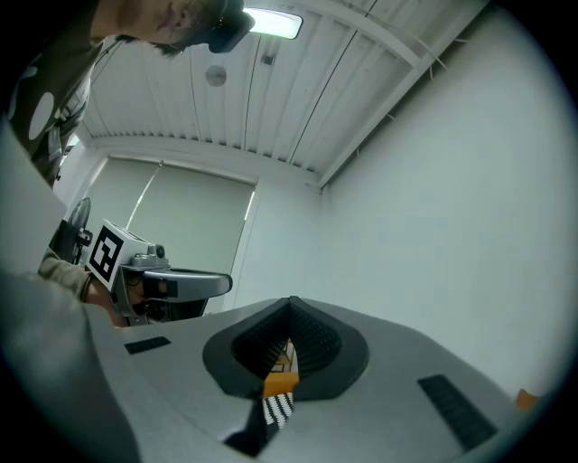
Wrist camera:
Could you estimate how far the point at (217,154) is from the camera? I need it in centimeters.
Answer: Approx. 165.7 cm.
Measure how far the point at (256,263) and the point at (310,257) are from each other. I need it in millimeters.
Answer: Approx. 684 mm.
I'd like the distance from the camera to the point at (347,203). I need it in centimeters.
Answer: Approx. 154.8 cm.
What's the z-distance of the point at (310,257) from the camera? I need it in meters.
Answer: Approx. 1.746 m.
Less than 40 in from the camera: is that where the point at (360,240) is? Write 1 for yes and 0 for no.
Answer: 0
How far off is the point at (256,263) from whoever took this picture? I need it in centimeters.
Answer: Approx. 151.2 cm.
